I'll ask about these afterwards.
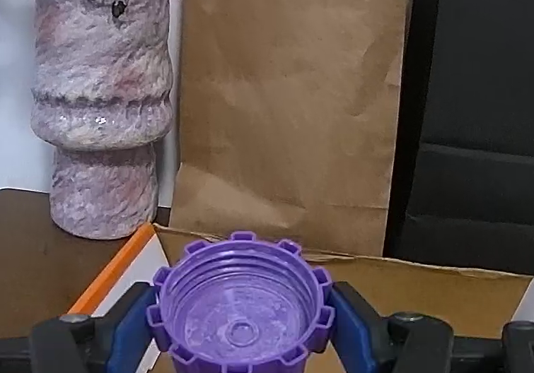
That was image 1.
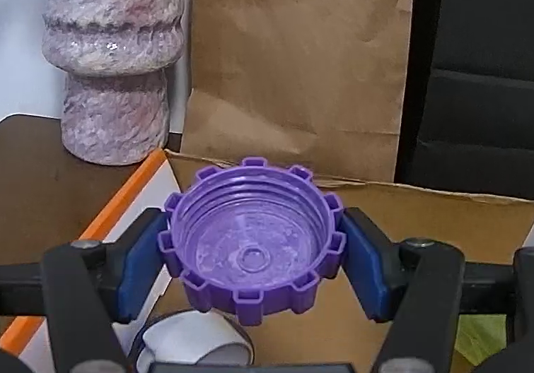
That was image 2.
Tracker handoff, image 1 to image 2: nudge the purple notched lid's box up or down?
up
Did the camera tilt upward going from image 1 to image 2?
no
